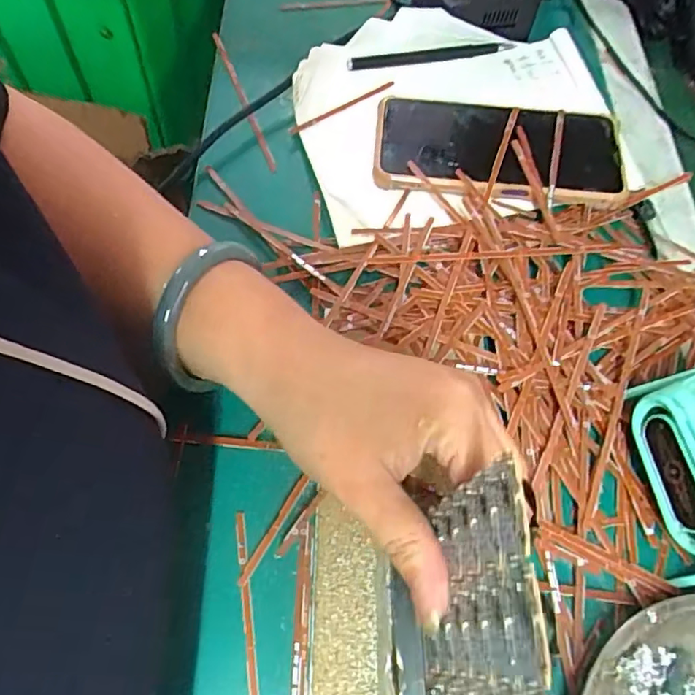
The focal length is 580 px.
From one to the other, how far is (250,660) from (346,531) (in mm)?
69

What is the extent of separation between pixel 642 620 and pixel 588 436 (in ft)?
0.29

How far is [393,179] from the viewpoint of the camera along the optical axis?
0.37m

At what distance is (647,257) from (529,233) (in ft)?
0.26

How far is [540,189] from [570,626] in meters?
0.25

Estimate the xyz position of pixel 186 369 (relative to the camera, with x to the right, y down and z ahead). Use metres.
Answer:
(-0.074, 0.010, 0.265)

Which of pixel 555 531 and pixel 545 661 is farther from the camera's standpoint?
pixel 555 531

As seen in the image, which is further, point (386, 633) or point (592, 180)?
point (592, 180)

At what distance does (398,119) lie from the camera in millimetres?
393

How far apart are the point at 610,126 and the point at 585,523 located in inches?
10.49

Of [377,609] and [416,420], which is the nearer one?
[416,420]

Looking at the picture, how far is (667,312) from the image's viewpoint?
33.9 cm

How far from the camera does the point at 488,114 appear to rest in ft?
1.29

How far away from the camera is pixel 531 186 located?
36.5 centimetres

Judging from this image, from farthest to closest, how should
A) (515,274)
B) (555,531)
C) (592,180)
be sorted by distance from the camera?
(592,180) > (515,274) > (555,531)

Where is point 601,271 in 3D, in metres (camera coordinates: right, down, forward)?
(0.154, -0.046, 0.350)

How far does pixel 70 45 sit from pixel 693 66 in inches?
25.37

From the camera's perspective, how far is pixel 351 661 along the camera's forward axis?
24.9cm

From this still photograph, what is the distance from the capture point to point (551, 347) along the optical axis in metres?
0.31

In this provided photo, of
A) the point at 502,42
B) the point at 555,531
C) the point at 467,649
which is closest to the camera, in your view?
the point at 467,649

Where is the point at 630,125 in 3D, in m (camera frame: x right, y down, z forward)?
(0.204, -0.160, 0.417)

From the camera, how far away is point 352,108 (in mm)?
407

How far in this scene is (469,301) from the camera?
1.067ft
